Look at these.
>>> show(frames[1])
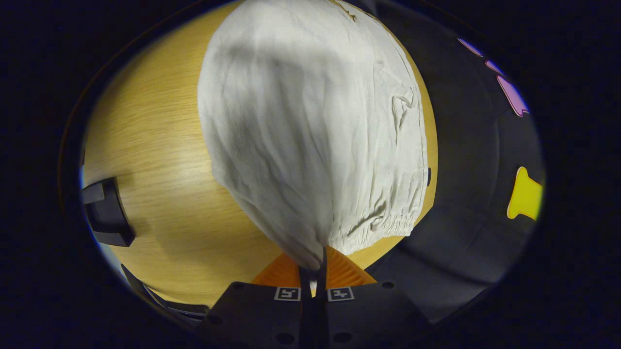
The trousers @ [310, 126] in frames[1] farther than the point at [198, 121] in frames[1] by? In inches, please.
My estimate is 1.8 inches.
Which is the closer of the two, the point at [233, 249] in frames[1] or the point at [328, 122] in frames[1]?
The point at [233, 249] in frames[1], I think.
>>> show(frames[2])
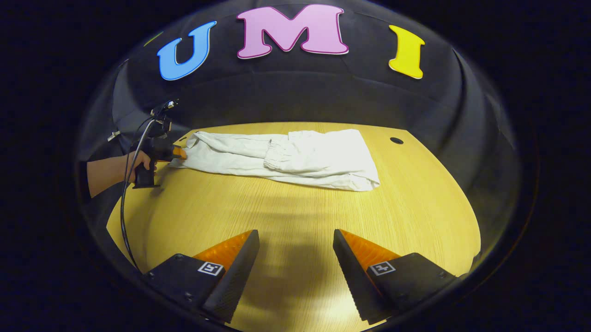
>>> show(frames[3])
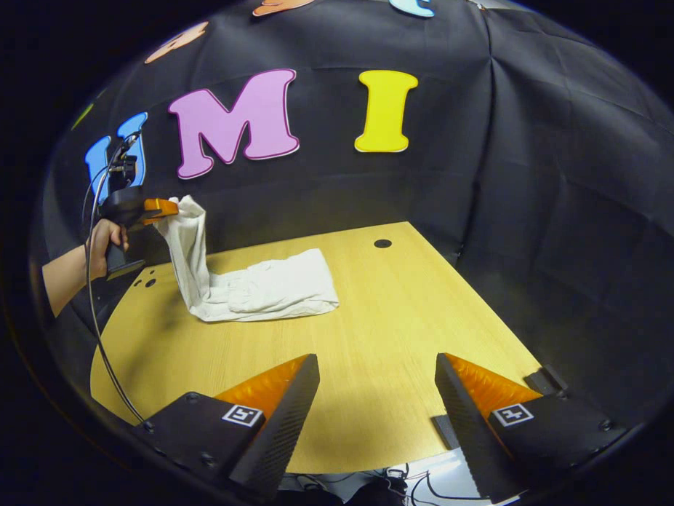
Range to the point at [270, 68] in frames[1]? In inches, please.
Looks like 3.9 inches.
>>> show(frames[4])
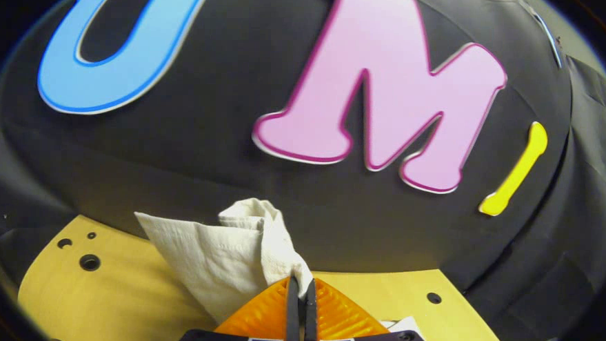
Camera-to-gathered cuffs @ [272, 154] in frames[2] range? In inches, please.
13.2 inches, roughly.
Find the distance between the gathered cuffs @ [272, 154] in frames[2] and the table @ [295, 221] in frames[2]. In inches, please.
Best guess: 7.1 inches.
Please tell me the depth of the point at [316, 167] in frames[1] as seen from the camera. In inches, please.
Depth: 5.3 inches.
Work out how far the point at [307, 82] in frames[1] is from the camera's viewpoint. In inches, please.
It's roughly 4.7 inches from the lens.
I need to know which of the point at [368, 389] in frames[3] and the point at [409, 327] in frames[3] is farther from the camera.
the point at [409, 327] in frames[3]
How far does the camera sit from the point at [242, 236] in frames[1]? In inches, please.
That's 4.2 inches.
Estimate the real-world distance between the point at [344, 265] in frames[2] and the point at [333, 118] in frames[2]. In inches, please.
roughly 22.5 inches
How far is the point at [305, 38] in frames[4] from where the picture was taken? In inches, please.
The camera is 7.4 inches from the point at [305, 38] in frames[4].
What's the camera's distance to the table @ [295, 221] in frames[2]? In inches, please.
9.2 inches.
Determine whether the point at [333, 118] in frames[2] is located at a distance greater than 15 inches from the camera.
yes
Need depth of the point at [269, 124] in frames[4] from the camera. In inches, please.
It's 9.2 inches away.
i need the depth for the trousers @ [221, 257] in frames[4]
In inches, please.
Approximately 5.2 inches.
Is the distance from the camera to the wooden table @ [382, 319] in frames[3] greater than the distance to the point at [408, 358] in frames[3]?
yes
